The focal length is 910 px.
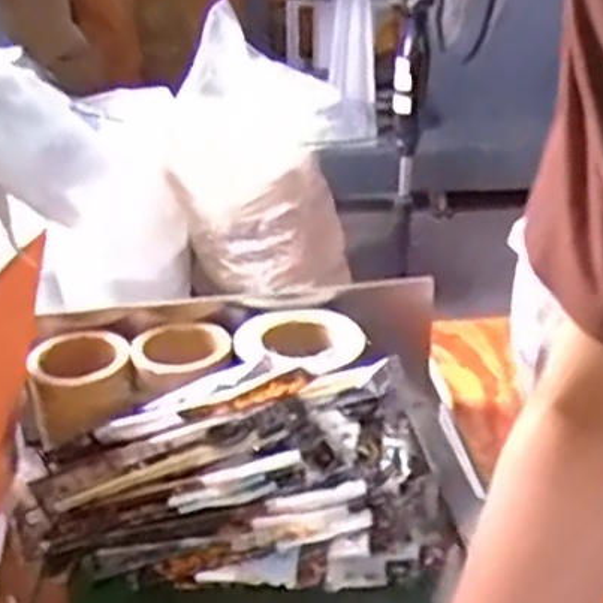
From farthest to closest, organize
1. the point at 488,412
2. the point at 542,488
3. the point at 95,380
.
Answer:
the point at 488,412 → the point at 95,380 → the point at 542,488

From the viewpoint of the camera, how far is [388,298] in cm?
101.0

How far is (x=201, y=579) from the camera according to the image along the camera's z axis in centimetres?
76.7

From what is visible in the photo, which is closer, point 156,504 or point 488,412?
point 156,504

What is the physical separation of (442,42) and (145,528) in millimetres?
1450

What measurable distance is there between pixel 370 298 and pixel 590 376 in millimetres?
589

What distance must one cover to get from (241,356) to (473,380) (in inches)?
12.43

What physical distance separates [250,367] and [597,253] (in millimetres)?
494

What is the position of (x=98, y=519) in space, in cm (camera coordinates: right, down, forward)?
(-17.5, 18.8, 77.1)

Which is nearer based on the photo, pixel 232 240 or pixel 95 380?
pixel 95 380

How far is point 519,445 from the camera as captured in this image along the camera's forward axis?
0.443 m

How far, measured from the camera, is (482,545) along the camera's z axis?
44.6cm

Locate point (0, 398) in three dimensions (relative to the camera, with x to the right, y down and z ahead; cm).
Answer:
(-25.8, 8.4, 77.3)

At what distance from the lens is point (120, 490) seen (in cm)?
79.6

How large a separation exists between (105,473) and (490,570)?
1.494 feet

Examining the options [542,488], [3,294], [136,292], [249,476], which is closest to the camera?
[542,488]

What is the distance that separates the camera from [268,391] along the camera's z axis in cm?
77.1

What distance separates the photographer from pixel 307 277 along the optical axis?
228.0cm

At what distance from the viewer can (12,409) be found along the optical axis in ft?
2.682

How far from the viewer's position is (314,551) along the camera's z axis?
761 millimetres

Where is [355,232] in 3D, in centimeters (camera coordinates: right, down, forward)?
(15.9, -20.2, 269.1)

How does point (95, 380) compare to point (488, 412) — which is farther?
point (488, 412)

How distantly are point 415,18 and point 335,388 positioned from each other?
1.255 metres
